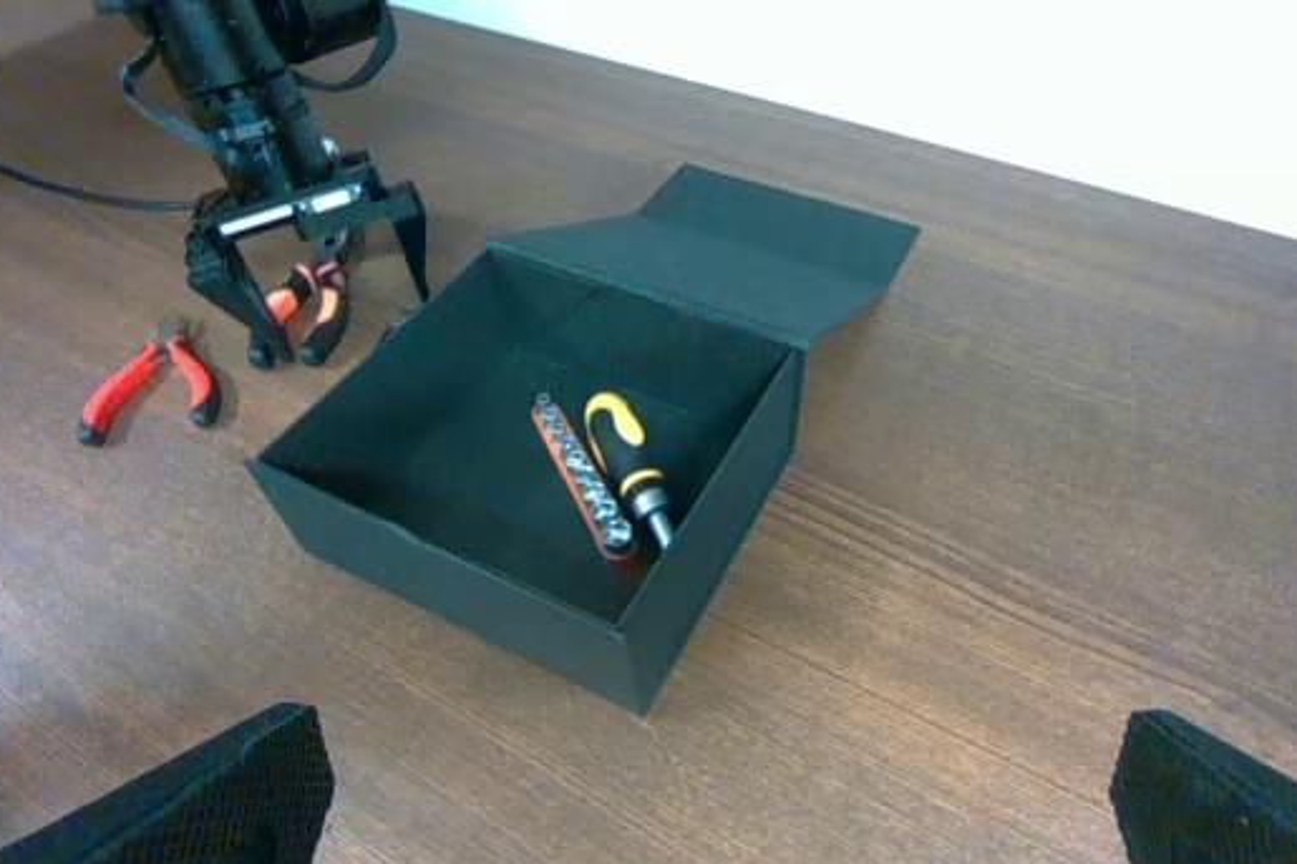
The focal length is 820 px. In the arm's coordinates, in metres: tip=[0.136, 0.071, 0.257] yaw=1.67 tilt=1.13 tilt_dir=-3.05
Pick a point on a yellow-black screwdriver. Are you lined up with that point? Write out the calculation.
Yellow-black screwdriver: at (613, 426)
Where the gripper would land if lowered vertically: below the image
Error right in the image ≈ -0.059 m
Error up in the image ≈ 0.264 m
Image right, in the arm's axes = (cos(yaw), sin(yaw)) = (cos(1.67), sin(1.67)) = (-0.099, 0.995)
Image up, in the arm's axes = (-sin(yaw), cos(yaw)) = (-0.995, -0.099)
Move = error right · image right + error up · image up = -0.059 · (-0.099, 0.995) + 0.264 · (-0.995, -0.099) = (-0.257, -0.085) m
Target = tip + move = (0.136, 0.071) + (-0.257, -0.085) = (-0.121, -0.014) m
Distance to move = √((-0.257)² + (-0.085)²) = 0.271 m
Lined up (within 0.02 m)? 0.271 ≥ 0.02, so no
